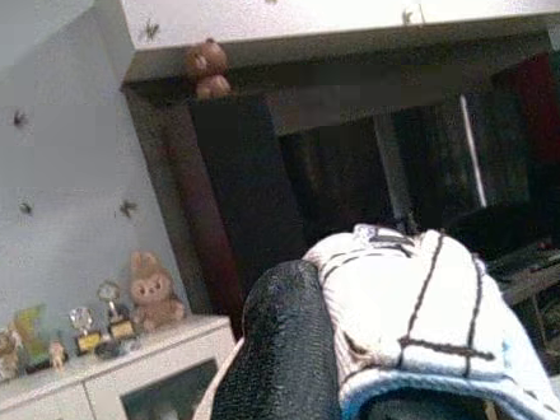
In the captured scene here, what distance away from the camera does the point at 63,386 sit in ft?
3.62

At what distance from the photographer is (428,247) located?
84 mm

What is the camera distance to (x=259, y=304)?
0.08m

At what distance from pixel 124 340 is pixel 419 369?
1.25 m

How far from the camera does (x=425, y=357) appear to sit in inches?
2.43

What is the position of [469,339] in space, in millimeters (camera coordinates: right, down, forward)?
(24, 16, 64)

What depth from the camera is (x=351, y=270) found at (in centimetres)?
8.3

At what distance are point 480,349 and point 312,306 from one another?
0.077 feet

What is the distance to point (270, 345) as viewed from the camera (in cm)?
6.7

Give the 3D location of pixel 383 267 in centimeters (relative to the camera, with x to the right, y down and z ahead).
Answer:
(1.6, 0.9, 8.0)

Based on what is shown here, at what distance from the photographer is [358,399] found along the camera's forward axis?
0.06 meters

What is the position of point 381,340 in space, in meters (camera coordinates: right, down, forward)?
(0.013, 0.017, 0.065)

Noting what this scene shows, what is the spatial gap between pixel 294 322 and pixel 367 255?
22 millimetres

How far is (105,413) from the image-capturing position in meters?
1.13

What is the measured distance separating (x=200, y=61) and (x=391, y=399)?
142.4cm

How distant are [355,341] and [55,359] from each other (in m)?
1.44

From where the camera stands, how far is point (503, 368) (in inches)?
2.45

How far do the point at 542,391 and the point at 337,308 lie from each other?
0.094ft
